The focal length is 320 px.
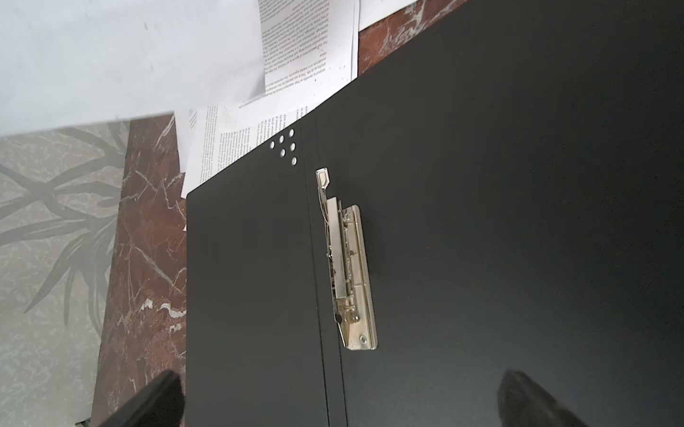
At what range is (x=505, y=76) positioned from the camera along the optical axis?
0.20m

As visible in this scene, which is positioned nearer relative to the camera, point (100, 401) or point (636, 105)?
point (636, 105)

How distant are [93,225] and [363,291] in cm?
74.4

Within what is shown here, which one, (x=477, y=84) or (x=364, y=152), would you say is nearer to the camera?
(x=477, y=84)

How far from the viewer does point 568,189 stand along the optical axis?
16.9cm

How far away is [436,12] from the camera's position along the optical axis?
0.768 ft

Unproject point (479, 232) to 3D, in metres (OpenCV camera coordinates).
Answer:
(0.082, 0.010, 0.194)

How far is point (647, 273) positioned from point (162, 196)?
582 millimetres

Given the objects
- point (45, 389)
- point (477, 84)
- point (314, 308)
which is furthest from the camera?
point (45, 389)

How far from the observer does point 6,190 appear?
2.017ft

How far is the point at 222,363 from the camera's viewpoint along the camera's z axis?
348mm

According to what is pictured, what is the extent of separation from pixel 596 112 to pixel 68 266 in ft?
2.91

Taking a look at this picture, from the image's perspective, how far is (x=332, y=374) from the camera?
250 millimetres

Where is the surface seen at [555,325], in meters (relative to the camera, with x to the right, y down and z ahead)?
(0.107, 0.052, 0.165)

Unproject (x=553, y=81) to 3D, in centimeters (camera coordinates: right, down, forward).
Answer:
(11.8, -7.0, 17.9)

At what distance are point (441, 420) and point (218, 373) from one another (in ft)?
0.83

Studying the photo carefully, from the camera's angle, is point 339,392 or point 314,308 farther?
point 314,308

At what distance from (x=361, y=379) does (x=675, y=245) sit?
0.612 feet

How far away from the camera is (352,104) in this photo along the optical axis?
0.902 ft

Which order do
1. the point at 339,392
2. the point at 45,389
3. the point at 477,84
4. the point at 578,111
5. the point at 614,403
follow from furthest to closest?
the point at 45,389, the point at 339,392, the point at 477,84, the point at 578,111, the point at 614,403

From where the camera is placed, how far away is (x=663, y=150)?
0.15 metres

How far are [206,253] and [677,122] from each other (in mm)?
420

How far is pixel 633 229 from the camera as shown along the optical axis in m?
0.15
